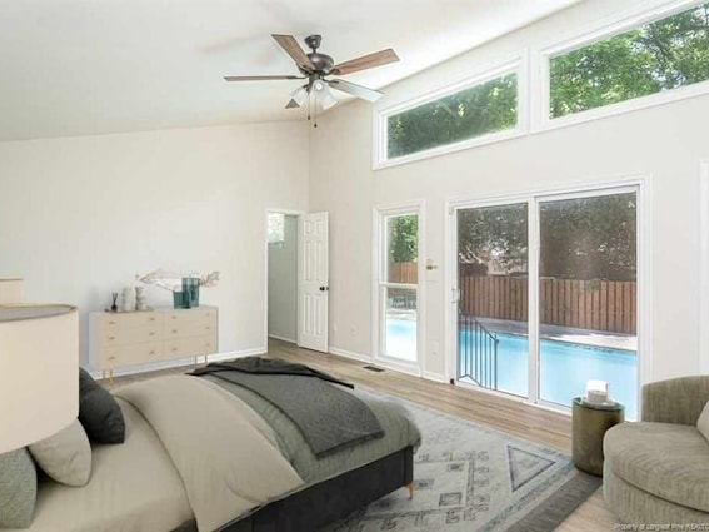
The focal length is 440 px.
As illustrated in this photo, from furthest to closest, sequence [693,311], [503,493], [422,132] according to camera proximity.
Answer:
[422,132] → [693,311] → [503,493]

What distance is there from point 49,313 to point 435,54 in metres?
4.60

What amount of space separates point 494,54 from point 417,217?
1876mm

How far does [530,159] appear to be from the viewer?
416 cm

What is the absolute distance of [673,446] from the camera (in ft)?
7.15

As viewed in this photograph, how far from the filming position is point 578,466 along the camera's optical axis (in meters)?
2.85

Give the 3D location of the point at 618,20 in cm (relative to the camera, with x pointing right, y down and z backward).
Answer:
(215, -200, -362)

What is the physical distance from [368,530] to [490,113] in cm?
397

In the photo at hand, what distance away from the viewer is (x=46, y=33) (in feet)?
8.41

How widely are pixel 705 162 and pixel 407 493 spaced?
3.06 meters

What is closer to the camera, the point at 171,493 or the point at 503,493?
the point at 171,493

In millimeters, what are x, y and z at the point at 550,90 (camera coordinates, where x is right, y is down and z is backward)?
(1807, -1612, -4086)

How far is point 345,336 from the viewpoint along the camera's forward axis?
6.28 meters

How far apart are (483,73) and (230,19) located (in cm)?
270

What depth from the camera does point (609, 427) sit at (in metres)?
2.73

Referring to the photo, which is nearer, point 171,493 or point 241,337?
point 171,493

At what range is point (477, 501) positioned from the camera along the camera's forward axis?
2495mm

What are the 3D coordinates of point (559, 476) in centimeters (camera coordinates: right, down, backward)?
(128, 131, -277)

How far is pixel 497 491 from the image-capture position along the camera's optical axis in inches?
102

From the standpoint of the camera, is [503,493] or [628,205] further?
[628,205]

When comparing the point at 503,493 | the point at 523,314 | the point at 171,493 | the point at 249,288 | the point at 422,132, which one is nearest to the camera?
the point at 171,493

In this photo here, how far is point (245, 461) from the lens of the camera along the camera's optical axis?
178cm

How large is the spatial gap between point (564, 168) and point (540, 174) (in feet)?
0.70
